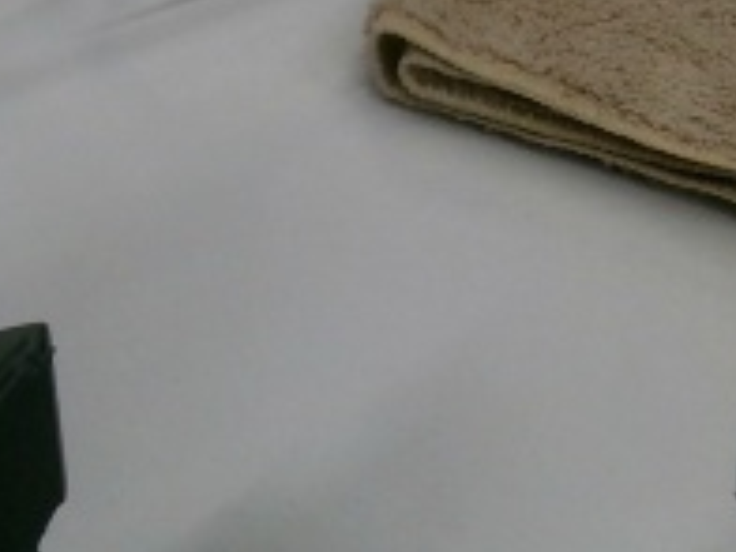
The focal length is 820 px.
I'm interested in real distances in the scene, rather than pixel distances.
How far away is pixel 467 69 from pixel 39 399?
15.0 cm

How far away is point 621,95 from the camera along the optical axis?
0.687ft

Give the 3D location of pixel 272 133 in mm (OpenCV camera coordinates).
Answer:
(-25, -36, 207)

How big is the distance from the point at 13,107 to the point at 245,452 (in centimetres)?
11.1

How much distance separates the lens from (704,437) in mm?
169

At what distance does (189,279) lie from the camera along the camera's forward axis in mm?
173

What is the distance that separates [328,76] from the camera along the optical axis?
0.226m

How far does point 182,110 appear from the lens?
0.207 meters

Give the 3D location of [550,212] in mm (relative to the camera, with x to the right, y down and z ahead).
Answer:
(44, -16, 205)

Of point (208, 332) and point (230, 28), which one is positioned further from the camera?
point (230, 28)

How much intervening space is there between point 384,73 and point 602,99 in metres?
0.056

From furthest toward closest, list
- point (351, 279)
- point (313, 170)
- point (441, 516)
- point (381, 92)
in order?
point (381, 92) > point (313, 170) > point (351, 279) > point (441, 516)

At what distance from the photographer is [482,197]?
205 millimetres

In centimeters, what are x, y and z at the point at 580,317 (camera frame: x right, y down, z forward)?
(4.7, 0.9, 18.5)

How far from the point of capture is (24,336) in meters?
0.087

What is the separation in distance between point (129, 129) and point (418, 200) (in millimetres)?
73

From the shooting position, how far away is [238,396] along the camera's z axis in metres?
0.156

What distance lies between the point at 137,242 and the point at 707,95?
151 millimetres

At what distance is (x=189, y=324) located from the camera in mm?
165

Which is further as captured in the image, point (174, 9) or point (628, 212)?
point (174, 9)

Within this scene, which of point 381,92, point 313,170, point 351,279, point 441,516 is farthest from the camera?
point 381,92

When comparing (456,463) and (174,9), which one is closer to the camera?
(456,463)

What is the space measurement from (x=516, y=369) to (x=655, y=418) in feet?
0.097
